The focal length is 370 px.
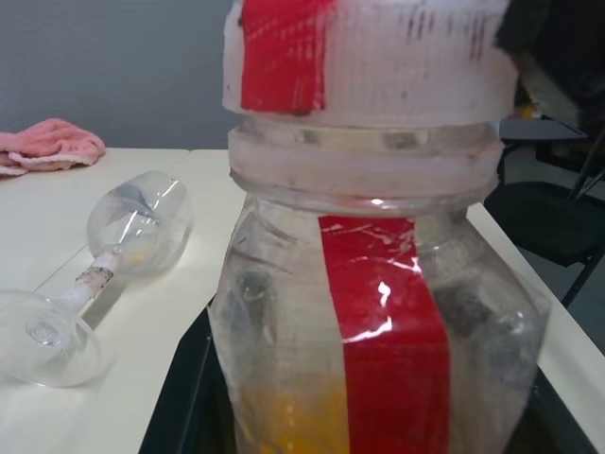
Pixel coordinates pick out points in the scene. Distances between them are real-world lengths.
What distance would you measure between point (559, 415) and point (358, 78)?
0.211 ft

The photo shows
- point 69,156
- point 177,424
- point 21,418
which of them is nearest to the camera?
point 177,424

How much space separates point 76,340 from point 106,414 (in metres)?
0.044

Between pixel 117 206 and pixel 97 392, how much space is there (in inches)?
5.56

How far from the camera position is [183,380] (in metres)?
0.061

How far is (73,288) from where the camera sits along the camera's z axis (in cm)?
23.6

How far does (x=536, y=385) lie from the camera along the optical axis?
6.3 cm

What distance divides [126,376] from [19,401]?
5.4cm

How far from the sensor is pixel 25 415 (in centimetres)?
19.4

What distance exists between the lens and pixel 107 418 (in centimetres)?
19.2

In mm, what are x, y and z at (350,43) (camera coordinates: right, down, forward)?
(8, -31, 62)

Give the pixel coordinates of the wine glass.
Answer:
[142, 222]

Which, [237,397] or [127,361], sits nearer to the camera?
[237,397]

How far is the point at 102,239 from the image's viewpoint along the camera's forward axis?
0.934 ft

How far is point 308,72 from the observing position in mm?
61

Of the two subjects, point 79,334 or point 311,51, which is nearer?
point 311,51

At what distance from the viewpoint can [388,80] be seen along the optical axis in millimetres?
63

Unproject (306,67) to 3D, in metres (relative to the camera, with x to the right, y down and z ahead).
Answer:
(0.001, -0.026, 0.060)
